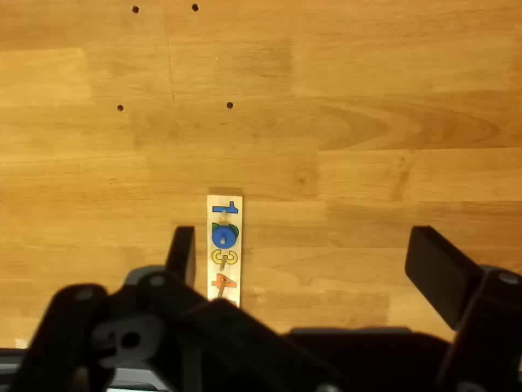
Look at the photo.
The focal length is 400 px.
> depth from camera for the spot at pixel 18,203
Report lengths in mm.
635 mm
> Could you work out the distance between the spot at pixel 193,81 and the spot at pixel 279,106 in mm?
123 mm
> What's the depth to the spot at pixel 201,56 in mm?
537 mm
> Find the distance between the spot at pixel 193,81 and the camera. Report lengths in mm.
550 mm
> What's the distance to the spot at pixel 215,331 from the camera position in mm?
86 mm
